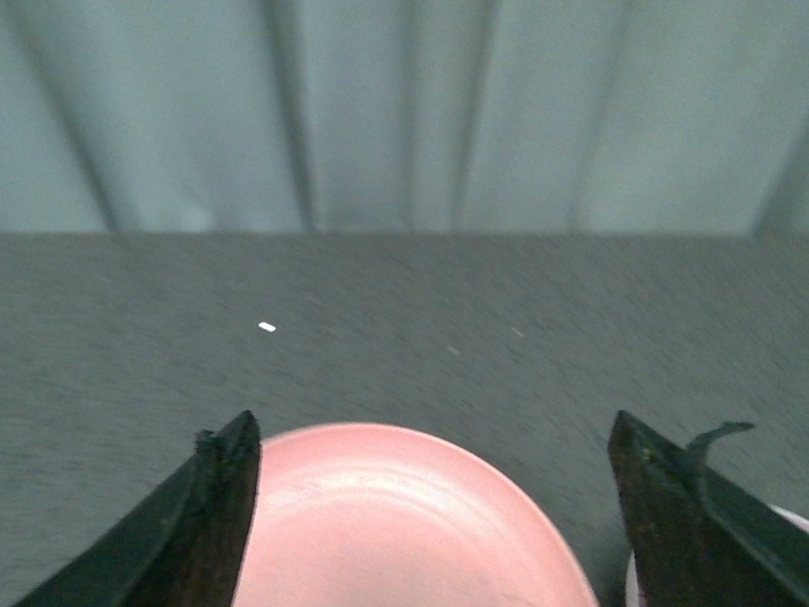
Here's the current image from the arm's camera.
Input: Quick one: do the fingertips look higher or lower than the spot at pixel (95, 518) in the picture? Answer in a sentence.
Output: In the picture, the fingertips appear higher than the spot at pixel (95, 518).
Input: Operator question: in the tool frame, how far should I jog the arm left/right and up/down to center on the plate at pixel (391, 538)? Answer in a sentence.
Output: It's 2 mm left and 169 mm down.
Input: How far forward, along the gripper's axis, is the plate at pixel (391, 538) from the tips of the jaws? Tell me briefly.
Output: 111 mm forward.
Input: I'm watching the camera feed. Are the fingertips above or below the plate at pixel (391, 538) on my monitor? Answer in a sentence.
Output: In the shot, the fingertips are above the plate at pixel (391, 538).
